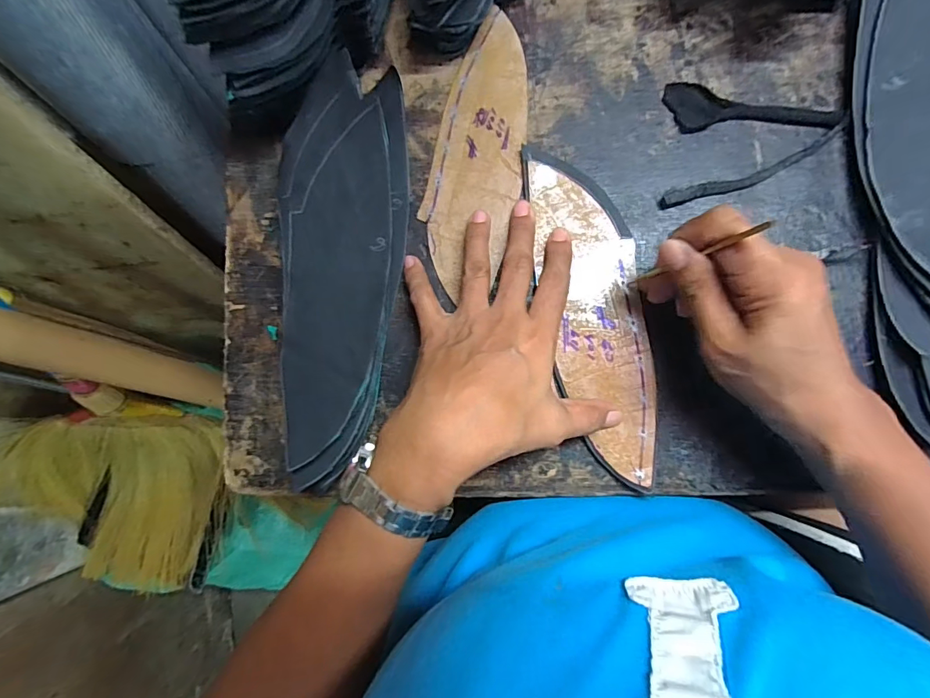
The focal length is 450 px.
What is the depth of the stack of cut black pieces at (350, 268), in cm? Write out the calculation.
Endpoints: (338, 48), (335, 479)
Real size ≈ 27.8 cm
Size in the image = √((338 − 335)² + (479 − 48)²) = 431 px
Distance = focal length × real size / size in the image = 450 × 27.8 / 431 = 29.0 cm
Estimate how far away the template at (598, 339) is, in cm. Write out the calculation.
Endpoints: (573, 168), (620, 481)
Real size ≈ 20.4 cm
Size in the image = √((620 − 573)² + (481 − 168)²) = 317 px
Distance = focal length × real size / size in the image = 450 × 20.4 / 317 = 29.0 cm
